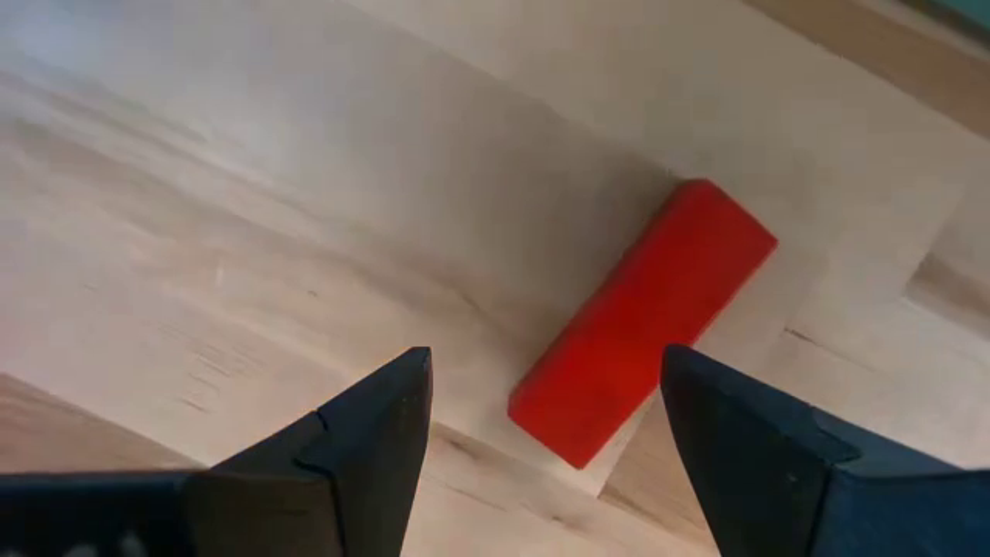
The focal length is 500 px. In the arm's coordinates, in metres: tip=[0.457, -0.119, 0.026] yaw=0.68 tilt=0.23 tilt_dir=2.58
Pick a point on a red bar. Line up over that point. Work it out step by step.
Red bar: at (703, 246)
Going straight down, the gripper lands at: (550, 345)
Gap right in the picture ≈ 0.035 m
Gap up in the picture ≈ 0.026 m
Picture right, in the arm's axes = (cos(yaw), sin(yaw)) = (cos(0.68), sin(0.68)) = (0.778, 0.629)
Picture up, in the arm's axes = (-sin(yaw), cos(yaw)) = (-0.629, 0.778)
Move = gap right × picture right + gap up × picture up = 0.035 × (0.778, 0.629) + 0.026 × (-0.629, 0.778) = (0.011, 0.042) m
Target = tip + move = (0.457, -0.119) + (0.011, 0.042) = (0.468, -0.077) m
Length of the move = √(0.011² + 0.042²) = 0.043 m
Lined up to begin with (within 0.02 m)? 0.043 ≥ 0.02, so no
